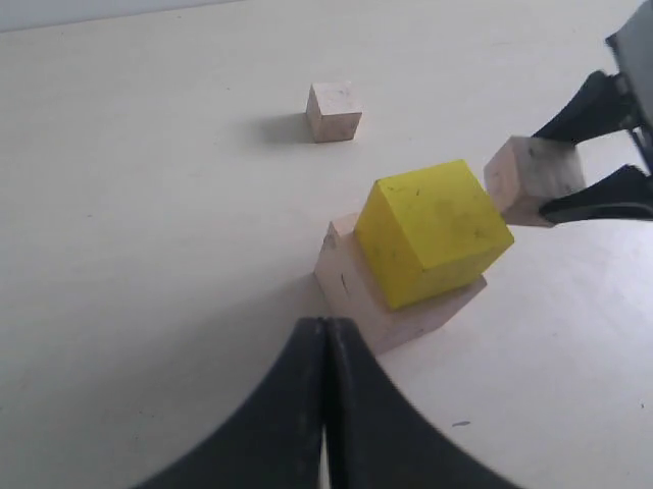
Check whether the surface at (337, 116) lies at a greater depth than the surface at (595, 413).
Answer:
yes
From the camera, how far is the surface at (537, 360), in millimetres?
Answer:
393 mm
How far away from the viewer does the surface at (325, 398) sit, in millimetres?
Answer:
101 mm
